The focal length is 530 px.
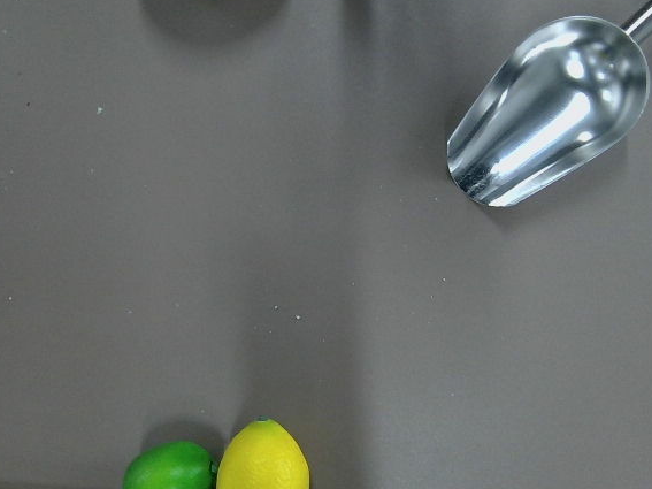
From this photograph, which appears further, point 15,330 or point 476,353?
point 15,330

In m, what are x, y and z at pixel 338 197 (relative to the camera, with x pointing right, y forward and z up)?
(0.010, 0.428, 0.038)

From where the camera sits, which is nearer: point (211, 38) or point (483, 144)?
point (483, 144)

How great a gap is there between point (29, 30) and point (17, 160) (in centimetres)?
11.8

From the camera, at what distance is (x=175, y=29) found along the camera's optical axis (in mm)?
458

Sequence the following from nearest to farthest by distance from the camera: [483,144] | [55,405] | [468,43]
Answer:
1. [483,144]
2. [468,43]
3. [55,405]

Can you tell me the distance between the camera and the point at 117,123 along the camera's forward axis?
0.460 m

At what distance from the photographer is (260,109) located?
0.443 m

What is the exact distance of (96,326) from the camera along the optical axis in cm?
45.0

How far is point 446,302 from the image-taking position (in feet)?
1.347

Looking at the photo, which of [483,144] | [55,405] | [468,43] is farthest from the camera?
[55,405]

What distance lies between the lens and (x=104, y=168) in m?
0.459

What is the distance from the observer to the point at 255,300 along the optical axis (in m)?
0.432

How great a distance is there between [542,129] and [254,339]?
27.2 centimetres

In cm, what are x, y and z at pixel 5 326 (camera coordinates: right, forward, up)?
(-27.5, 46.2, -7.0)

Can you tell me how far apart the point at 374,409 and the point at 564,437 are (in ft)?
0.465

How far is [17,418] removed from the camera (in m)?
0.454

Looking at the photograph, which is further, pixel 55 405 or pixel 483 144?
pixel 55 405

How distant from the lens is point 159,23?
461 mm

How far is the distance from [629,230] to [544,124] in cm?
10.4

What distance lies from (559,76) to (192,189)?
11.73 inches

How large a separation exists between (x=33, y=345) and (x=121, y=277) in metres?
0.096

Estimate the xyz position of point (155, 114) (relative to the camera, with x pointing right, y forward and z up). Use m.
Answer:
(-0.145, 0.455, 0.111)
